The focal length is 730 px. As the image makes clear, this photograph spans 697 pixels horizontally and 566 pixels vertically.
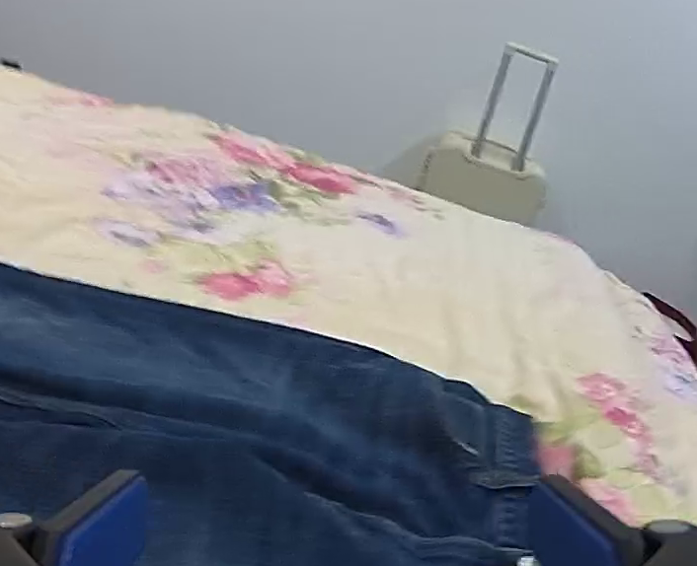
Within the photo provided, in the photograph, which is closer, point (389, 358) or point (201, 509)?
point (201, 509)

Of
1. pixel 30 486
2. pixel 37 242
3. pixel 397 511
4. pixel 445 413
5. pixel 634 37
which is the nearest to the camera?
pixel 30 486

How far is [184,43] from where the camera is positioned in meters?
2.375

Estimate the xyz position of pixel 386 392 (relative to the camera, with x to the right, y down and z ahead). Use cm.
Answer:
(3.5, 10.1, 67.1)

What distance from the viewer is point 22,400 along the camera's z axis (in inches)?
20.63

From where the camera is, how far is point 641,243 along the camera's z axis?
2468 mm

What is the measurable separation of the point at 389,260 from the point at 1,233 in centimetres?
50.6

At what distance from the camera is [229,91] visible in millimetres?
2412

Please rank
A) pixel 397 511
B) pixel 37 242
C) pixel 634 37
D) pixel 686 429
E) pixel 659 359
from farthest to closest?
1. pixel 634 37
2. pixel 659 359
3. pixel 686 429
4. pixel 37 242
5. pixel 397 511

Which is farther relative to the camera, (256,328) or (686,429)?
(686,429)

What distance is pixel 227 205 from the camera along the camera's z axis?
3.335ft

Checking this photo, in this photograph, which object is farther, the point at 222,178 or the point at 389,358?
the point at 222,178

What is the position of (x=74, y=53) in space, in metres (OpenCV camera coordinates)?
(-0.985, -0.833, 2.436)

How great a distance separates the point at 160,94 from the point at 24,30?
0.615m

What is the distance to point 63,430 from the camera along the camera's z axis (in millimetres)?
483

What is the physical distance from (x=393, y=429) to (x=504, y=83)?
1809 mm

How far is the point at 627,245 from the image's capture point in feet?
8.116

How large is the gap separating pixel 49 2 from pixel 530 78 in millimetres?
1701

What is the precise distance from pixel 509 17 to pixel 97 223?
69.88 inches

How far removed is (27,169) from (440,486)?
71.3cm

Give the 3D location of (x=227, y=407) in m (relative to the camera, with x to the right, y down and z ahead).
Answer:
(-0.100, 0.102, 0.594)

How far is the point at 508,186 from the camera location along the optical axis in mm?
2216

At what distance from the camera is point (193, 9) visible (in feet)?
7.652
